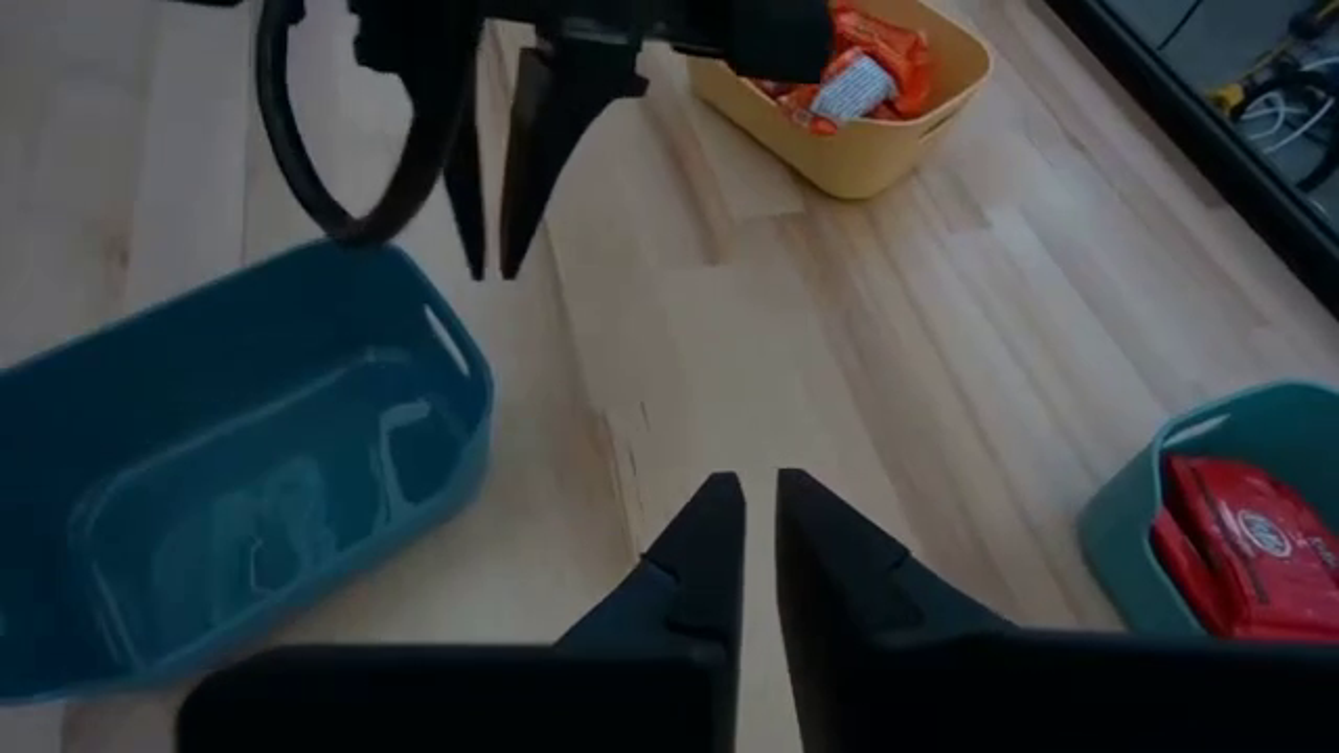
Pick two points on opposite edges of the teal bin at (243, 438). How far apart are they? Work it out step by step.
Physical size ≈ 10.8 cm
Edge pixels: (150, 312), (279, 618)
Apparent size = √((279 − 150)² + (618 − 312)²) = 332 px
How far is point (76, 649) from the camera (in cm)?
21.7
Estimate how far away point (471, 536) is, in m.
0.25
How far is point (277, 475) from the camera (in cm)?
25.6
